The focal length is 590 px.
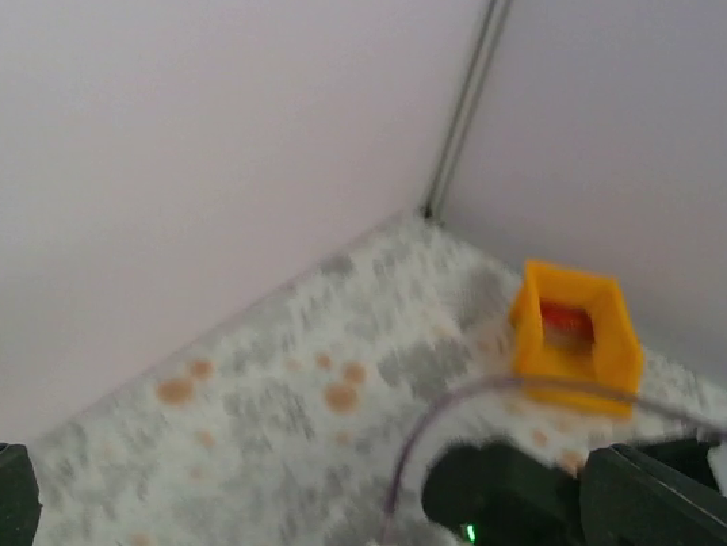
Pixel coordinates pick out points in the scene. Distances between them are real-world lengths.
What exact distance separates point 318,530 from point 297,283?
335 millimetres

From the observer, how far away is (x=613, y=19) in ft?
2.444

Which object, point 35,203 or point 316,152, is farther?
point 316,152

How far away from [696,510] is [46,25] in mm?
389

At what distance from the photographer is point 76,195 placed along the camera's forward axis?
1.363 ft

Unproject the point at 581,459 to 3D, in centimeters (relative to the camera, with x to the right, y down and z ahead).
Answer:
(22.9, 19.9, 65.3)

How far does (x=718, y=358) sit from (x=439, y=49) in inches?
22.16

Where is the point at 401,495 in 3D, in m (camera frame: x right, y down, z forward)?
(0.035, 0.214, 0.574)

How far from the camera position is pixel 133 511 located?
1.640ft

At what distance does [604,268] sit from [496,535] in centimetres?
61.6

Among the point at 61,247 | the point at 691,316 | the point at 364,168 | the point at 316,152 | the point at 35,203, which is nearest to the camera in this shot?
the point at 35,203

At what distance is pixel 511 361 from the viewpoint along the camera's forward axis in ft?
2.450

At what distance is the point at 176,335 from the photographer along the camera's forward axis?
0.623 metres

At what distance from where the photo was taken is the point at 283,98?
55.4 centimetres

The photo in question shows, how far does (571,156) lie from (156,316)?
603mm

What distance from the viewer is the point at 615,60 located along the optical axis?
2.509 feet

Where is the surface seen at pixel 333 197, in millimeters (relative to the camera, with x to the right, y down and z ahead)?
(-40, -96, 742)

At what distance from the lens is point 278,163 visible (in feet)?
1.992

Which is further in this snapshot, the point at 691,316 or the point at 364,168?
the point at 691,316

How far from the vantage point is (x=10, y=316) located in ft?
1.390

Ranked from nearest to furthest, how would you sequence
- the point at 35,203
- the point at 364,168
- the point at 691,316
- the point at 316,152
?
1. the point at 35,203
2. the point at 316,152
3. the point at 364,168
4. the point at 691,316

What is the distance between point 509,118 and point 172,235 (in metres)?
0.553
